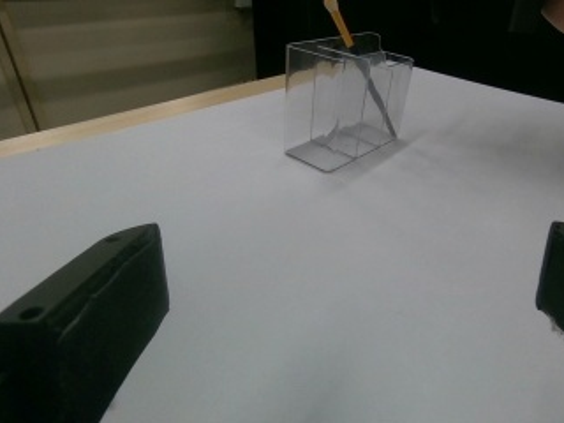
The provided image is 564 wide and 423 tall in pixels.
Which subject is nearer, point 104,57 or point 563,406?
point 563,406

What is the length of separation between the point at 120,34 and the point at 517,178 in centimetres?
149.5

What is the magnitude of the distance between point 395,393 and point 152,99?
167.1 cm

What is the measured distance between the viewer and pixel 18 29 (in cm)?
122.8

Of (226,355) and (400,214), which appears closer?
(226,355)

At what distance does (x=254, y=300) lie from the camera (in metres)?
0.221

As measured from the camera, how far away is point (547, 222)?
29.2 centimetres

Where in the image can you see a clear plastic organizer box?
[346, 97]

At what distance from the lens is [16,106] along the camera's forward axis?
4.283 feet

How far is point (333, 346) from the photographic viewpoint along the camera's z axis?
19.6 centimetres

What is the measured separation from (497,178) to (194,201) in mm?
278

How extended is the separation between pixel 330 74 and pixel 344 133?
54 millimetres

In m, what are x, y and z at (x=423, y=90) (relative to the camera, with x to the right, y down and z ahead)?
(0.217, -0.184, 0.566)

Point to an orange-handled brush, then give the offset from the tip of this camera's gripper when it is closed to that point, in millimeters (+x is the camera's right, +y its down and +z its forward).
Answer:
(339, 22), offset (35, -185, 241)

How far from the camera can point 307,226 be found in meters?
0.280

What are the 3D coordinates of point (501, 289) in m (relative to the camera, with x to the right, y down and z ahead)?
(0.139, 0.050, 0.231)

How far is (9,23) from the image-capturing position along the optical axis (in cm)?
120.7

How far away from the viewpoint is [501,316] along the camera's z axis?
0.700 feet

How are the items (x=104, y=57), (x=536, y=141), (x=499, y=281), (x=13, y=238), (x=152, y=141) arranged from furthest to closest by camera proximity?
1. (x=104, y=57)
2. (x=536, y=141)
3. (x=152, y=141)
4. (x=13, y=238)
5. (x=499, y=281)
